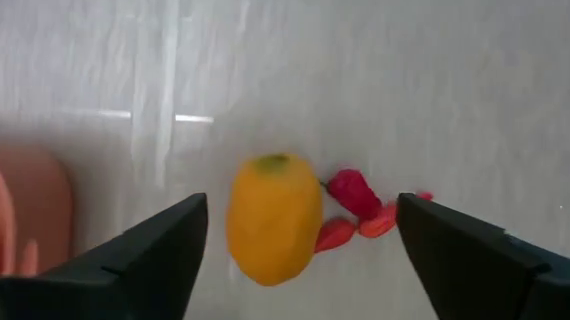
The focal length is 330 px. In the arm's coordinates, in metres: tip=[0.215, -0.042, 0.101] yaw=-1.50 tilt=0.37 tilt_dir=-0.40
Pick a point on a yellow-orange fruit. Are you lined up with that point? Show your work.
Yellow-orange fruit: at (272, 217)
Going straight down, the gripper lands at: (276, 192)
Gap right in the picture ≈ -0.003 m
Gap up in the picture ≈ -0.013 m
Picture right, in the arm's axes = (cos(yaw), sin(yaw)) = (cos(-1.50), sin(-1.50)) = (0.071, -0.997)
Picture up, in the arm's axes = (-sin(yaw), cos(yaw)) = (0.997, 0.071)
Move = gap right * picture right + gap up * picture up = -0.003 * (0.071, -0.997) + (-0.013) * (0.997, 0.071) = (-0.013, 0.002) m
Goal = tip + move = (0.215, -0.042) + (-0.013, 0.002) = (0.202, -0.040) m
Distance to move = sqrt((-0.013)^2 + 0.002^2) = 0.013 m
Lined up (within 0.02 m)? 0.013 < 0.02, so yes
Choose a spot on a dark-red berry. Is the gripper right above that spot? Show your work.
Dark-red berry: at (354, 191)
Going straight down, the gripper lands at: (276, 192)
Gap right in the picture ≈ 0.057 m
Gap up in the picture ≈ -0.006 m
Picture right, in the arm's axes = (cos(yaw), sin(yaw)) = (cos(-1.50), sin(-1.50)) = (0.071, -0.997)
Picture up, in the arm's axes = (-sin(yaw), cos(yaw)) = (0.997, 0.071)
Move = gap right * picture right + gap up * picture up = 0.057 * (0.071, -0.997) + (-0.006) * (0.997, 0.071) = (-0.002, -0.057) m
Goal = tip + move = (0.215, -0.042) + (-0.002, -0.057) = (0.213, -0.099) m
Distance to move = sqrt((-0.002)^2 + (-0.057)^2) = 0.057 m
Lined up (within 0.02 m)? 0.057 >= 0.02, so no
